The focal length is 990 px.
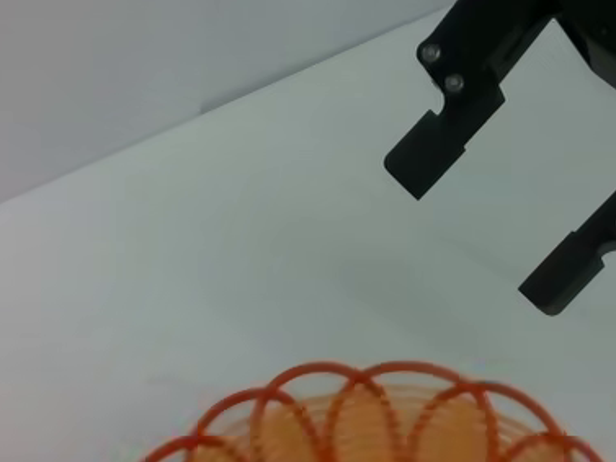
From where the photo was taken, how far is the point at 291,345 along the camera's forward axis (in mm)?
410

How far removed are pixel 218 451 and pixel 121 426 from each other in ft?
0.12

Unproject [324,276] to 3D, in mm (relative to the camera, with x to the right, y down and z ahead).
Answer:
(7, 21, 452)

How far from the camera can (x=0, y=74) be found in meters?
0.43

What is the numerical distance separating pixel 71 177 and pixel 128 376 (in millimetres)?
143

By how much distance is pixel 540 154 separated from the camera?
590mm

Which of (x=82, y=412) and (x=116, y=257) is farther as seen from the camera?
(x=116, y=257)

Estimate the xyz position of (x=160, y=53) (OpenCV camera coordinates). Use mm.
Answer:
(-76, -92, 515)

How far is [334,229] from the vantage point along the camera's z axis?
1.597 ft

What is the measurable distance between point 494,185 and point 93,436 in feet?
0.94

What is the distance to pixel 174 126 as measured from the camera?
0.54 m

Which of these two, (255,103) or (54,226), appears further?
(255,103)

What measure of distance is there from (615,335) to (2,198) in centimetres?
28.9

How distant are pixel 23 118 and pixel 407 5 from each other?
1.179 ft

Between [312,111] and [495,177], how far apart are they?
11.3 cm

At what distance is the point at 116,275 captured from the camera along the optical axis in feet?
1.40

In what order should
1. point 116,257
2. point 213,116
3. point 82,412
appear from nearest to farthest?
point 82,412
point 116,257
point 213,116

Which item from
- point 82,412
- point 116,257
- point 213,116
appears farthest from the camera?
point 213,116

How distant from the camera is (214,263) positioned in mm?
446

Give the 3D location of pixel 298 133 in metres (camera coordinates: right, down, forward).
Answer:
(-0.006, -0.055, 0.561)

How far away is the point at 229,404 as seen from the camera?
373 mm

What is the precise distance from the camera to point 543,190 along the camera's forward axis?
1.820 feet

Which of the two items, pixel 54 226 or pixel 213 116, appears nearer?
pixel 54 226
